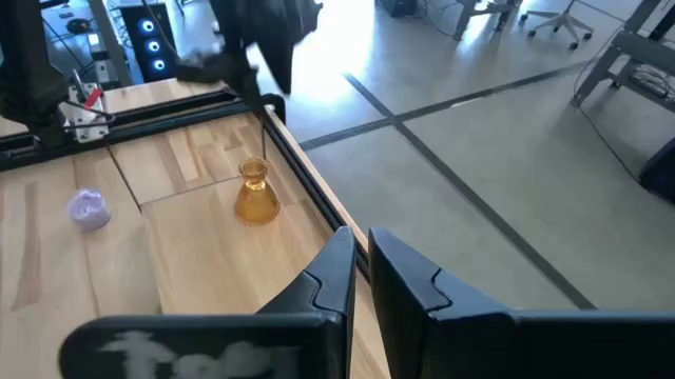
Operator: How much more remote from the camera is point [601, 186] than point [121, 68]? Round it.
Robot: About 0.3 meters
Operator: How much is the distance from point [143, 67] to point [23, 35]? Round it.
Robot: About 1.9 meters
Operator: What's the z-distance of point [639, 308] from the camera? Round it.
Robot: About 1.5 meters
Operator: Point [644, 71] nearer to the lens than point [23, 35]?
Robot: No
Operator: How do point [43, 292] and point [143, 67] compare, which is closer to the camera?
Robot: Point [43, 292]
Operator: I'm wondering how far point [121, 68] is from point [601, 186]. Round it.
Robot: About 2.7 meters
